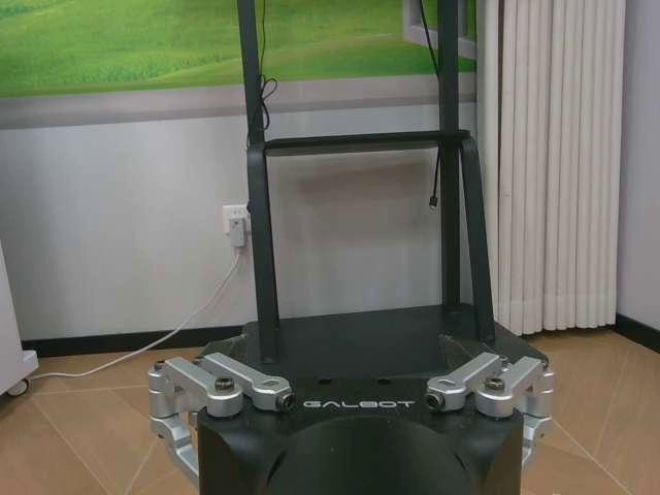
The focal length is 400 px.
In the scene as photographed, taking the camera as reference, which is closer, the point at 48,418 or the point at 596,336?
the point at 48,418

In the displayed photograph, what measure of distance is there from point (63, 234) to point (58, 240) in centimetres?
2.5

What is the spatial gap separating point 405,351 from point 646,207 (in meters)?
0.749

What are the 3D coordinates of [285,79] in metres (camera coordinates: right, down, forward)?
(-0.112, -0.487, 1.144)

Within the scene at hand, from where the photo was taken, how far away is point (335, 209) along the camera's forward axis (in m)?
1.212

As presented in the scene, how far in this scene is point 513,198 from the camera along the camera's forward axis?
108.5 cm

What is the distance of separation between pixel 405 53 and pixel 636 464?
3.540 ft

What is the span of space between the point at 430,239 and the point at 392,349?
0.420 m

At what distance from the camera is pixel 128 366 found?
1147 millimetres

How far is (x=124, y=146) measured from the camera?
3.780 feet

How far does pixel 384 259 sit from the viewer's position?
1247mm

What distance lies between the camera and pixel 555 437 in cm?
74.1

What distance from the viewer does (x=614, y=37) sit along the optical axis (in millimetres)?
1030

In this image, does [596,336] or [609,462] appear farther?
[596,336]

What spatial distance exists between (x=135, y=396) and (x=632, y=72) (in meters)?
1.520

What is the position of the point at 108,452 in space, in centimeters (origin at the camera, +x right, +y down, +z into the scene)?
(-42.3, 39.4, 78.6)

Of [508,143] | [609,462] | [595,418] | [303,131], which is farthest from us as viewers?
[303,131]

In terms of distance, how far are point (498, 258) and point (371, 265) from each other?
36.3cm

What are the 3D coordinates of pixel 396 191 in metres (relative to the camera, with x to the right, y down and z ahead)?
(0.216, -0.180, 1.212)

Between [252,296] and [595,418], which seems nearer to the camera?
[595,418]

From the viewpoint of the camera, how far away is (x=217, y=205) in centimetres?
119.5

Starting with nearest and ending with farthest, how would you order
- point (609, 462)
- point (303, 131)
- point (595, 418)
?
point (609, 462)
point (595, 418)
point (303, 131)

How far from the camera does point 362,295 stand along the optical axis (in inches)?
49.71
